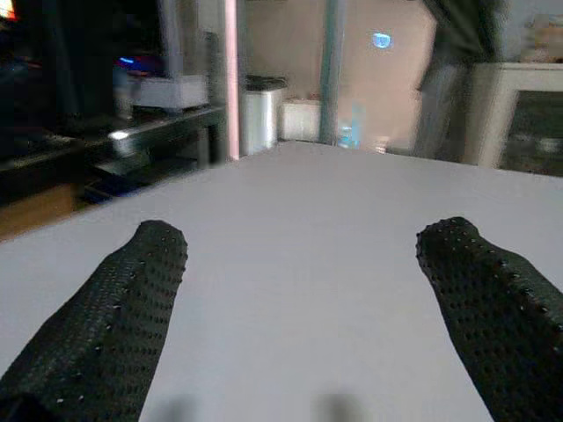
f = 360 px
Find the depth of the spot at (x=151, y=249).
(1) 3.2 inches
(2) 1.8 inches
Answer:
1
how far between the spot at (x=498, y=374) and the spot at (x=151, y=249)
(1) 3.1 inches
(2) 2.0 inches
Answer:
1
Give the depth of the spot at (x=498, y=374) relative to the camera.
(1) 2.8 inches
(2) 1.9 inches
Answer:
1
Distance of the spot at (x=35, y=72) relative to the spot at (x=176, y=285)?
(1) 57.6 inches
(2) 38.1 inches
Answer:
2
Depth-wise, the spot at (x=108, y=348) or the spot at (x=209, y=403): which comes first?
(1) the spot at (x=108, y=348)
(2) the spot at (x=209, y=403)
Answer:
1
